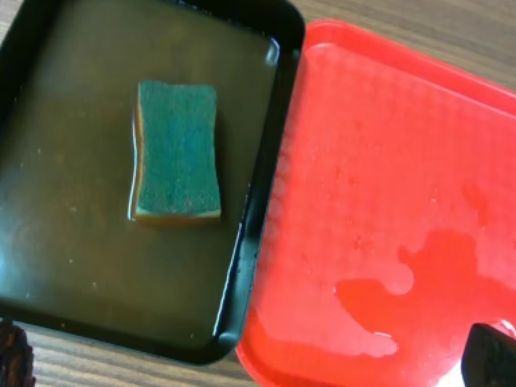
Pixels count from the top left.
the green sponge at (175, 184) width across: 50 mm
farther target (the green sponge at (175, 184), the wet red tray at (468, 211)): the wet red tray
